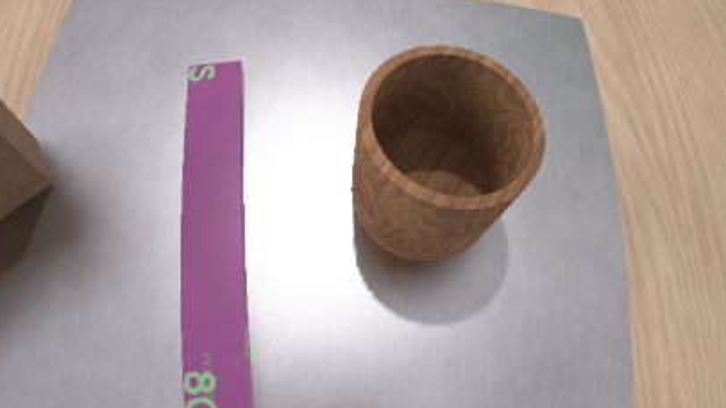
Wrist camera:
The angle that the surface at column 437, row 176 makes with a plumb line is 90°.
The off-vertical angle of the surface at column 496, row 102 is 0°.
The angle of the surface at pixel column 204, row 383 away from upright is 90°.
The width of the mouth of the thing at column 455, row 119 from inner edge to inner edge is 6.1 cm.
